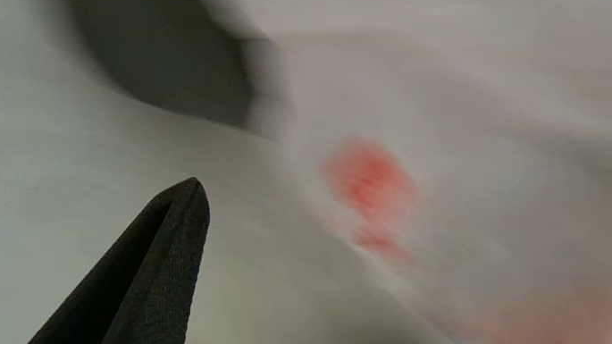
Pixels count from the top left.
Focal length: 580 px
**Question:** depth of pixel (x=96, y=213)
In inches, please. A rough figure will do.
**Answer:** 18 in

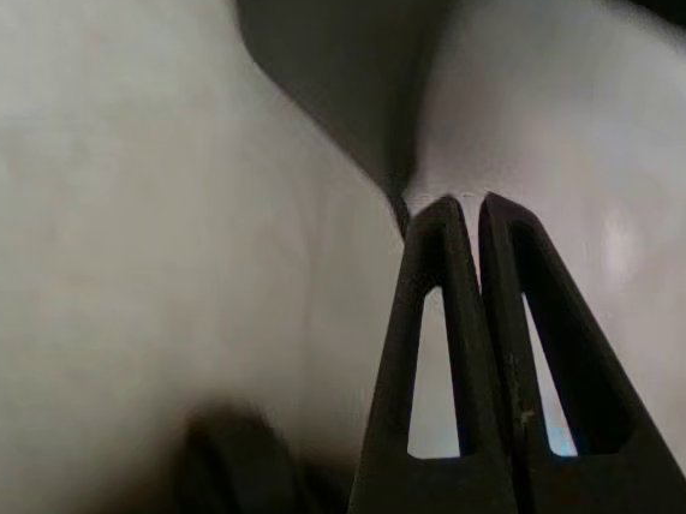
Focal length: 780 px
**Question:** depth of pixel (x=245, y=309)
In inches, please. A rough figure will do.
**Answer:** 27 in

